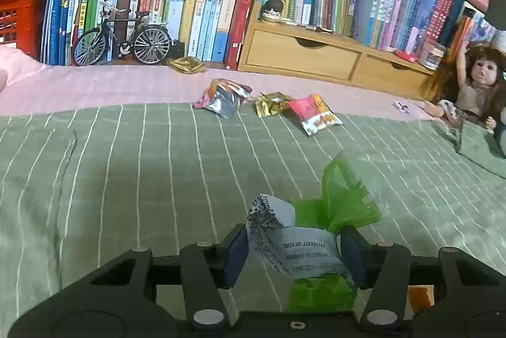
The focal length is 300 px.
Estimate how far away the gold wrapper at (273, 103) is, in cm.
42.2
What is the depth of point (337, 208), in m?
0.152
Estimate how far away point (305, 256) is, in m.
0.129
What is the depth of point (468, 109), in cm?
60.8
